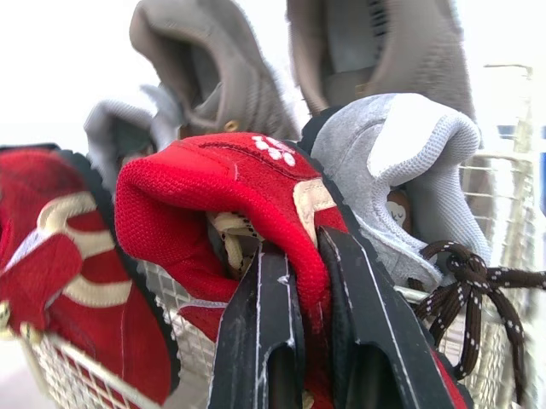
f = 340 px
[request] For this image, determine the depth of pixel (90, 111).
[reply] The camera is 17.4 centimeters from pixel (90, 111).
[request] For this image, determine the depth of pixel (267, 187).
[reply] The camera is 8.7 centimeters from pixel (267, 187).
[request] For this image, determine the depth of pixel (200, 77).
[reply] The camera is 24.3 centimeters from pixel (200, 77).
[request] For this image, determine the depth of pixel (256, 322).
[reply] The camera is 6.0 centimeters from pixel (256, 322).
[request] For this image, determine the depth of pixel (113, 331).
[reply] The camera is 16.7 centimeters from pixel (113, 331).
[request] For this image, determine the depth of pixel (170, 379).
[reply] The camera is 19.0 centimeters from pixel (170, 379).
